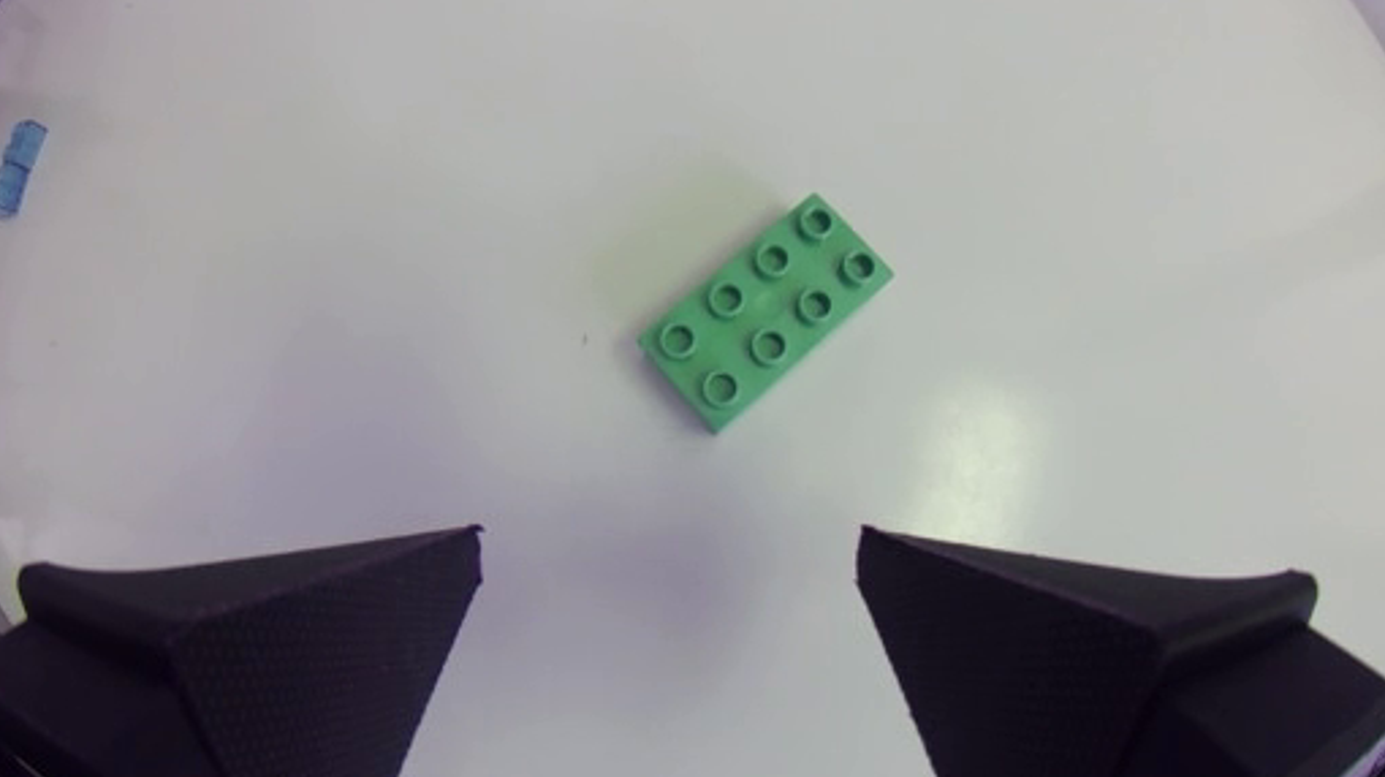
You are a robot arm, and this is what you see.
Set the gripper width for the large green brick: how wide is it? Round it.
0.03 metres, roughly.

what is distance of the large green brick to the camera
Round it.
Around 0.15 metres.

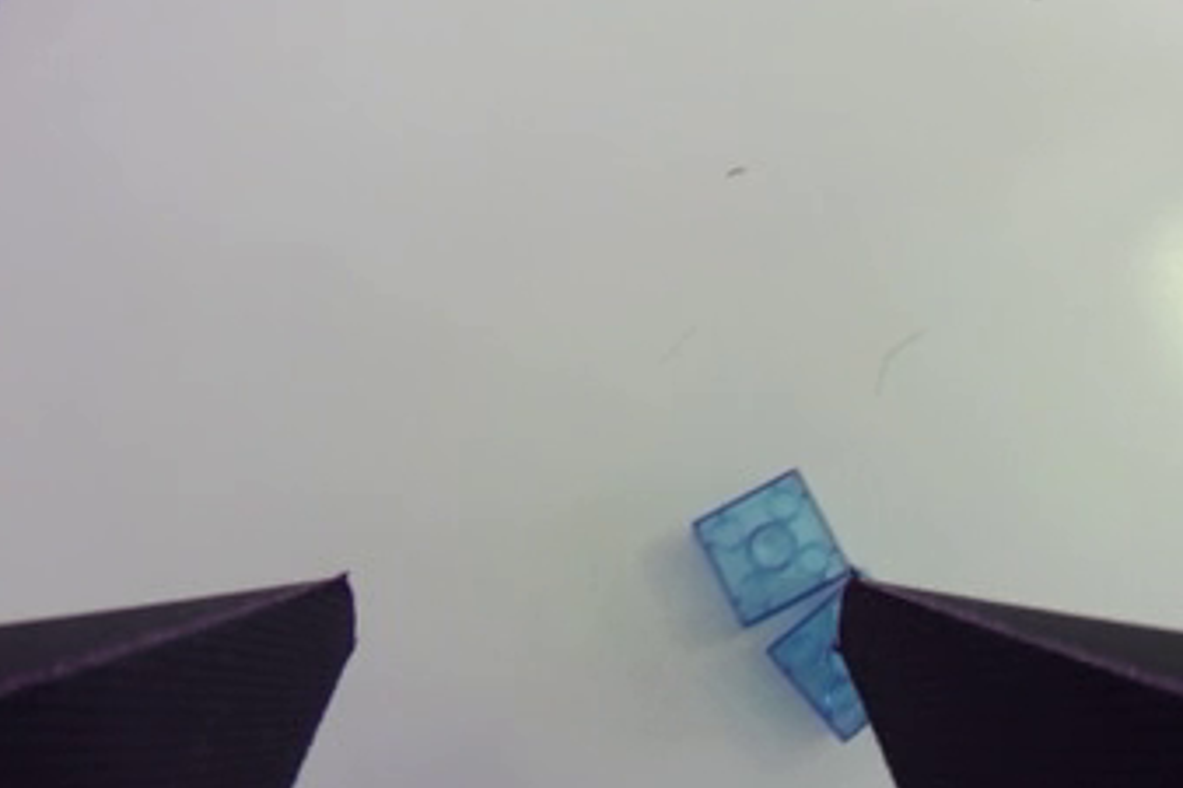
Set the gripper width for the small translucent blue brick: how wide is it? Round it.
0.03 metres, roughly.

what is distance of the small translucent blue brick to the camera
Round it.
Around 0.19 metres.

